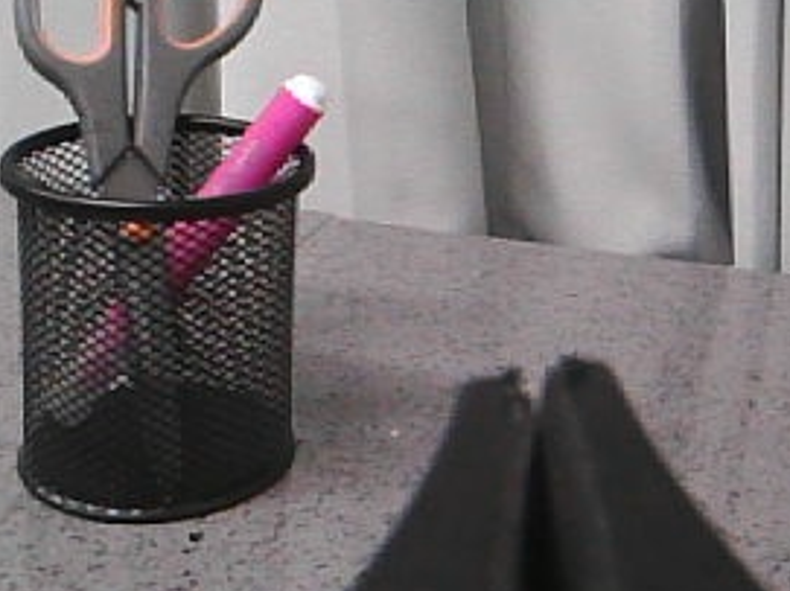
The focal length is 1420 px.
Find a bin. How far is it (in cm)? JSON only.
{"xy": [158, 327], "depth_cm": 40.6}
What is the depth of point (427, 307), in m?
0.565
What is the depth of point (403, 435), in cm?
46.4
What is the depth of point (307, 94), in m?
0.433
